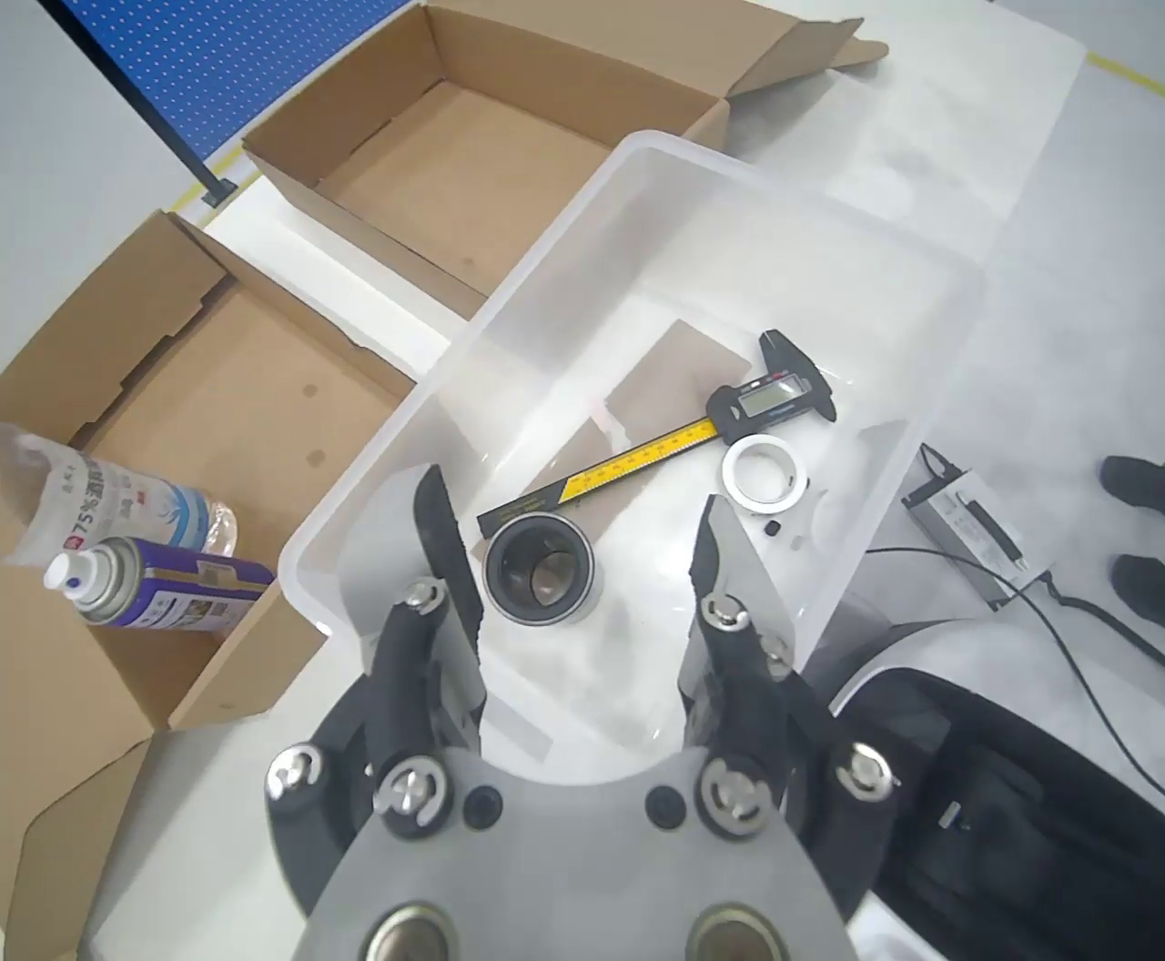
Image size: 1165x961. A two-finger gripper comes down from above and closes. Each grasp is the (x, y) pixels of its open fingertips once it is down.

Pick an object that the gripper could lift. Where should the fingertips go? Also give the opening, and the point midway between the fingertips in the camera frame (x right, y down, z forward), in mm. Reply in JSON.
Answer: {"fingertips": [[504, 636], [587, 514]], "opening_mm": 71, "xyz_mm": [-13, 37, 212]}

